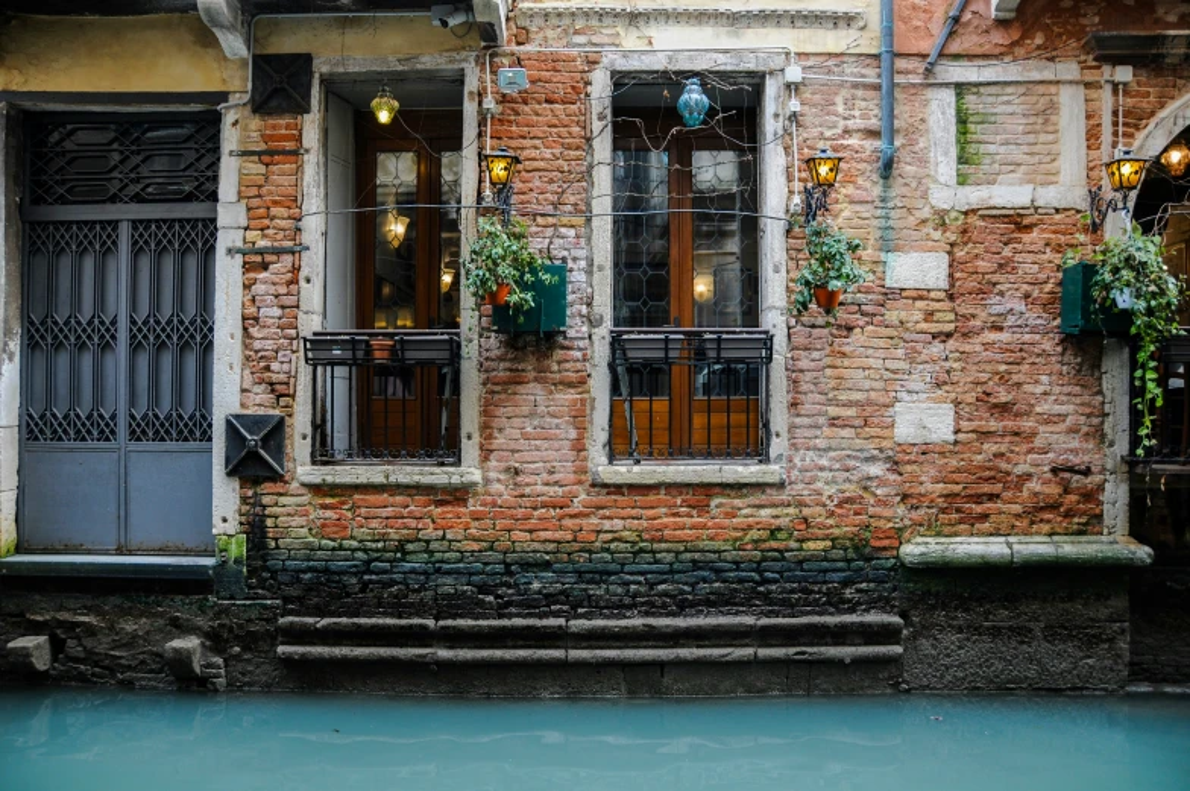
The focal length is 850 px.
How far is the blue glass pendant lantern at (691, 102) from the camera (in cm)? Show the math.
Opposite edges: (694, 76), (694, 128)
Real size ~ 33.5 cm
Size in pixels = 128 - 76 = 52 px
Distance = focal length * real size / size in pixels = 850 * 33.5 / 52 = 547.6 cm
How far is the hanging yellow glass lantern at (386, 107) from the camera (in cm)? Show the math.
Opposite edges: (394, 95), (376, 120)
Real size ~ 21.5 cm
Size in pixels = sqrt((394 - 376)**2 + (120 - 95)**2) = 31 px
Distance = focal length * real size / size in pixels = 850 * 21.5 / 31 = 589.5 cm
